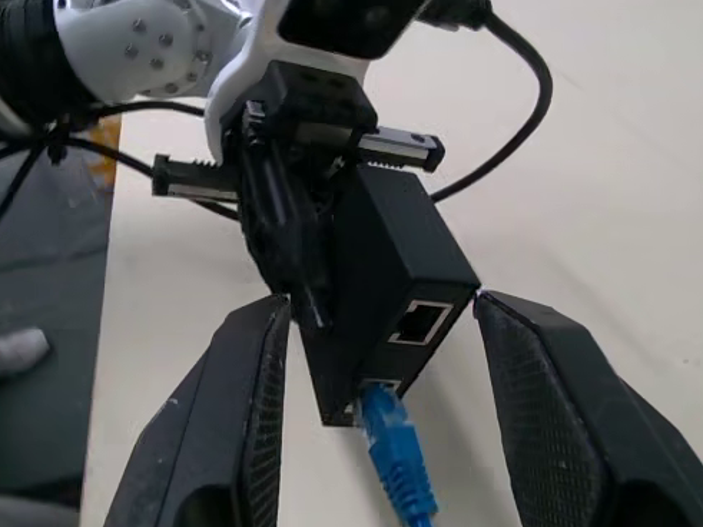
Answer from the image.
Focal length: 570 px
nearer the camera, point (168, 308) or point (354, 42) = point (354, 42)
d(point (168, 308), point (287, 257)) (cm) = 19
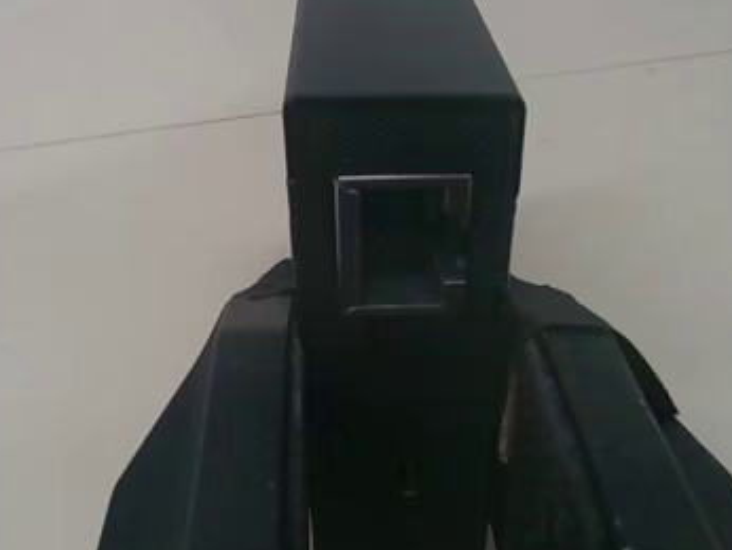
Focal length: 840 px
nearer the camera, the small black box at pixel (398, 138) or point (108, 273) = small black box at pixel (398, 138)
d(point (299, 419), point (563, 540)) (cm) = 2
